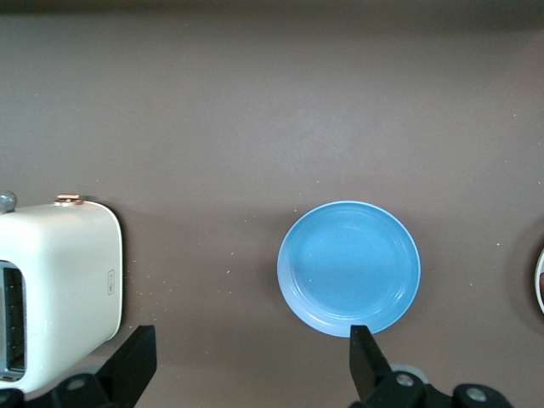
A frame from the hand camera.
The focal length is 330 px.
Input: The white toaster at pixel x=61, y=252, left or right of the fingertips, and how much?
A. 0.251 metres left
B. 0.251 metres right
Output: A
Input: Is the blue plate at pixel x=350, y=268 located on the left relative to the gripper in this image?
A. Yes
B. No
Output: B
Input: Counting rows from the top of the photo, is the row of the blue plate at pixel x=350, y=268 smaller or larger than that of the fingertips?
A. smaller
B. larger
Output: A
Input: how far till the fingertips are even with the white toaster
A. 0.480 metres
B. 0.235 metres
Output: B
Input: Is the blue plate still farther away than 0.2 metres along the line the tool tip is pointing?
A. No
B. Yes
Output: B
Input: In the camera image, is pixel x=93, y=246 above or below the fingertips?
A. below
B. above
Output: B
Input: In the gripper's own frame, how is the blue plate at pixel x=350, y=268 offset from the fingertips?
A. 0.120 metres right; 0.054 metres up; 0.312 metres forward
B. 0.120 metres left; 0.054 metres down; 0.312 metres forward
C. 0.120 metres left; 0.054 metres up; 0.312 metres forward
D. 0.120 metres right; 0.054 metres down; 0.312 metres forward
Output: D
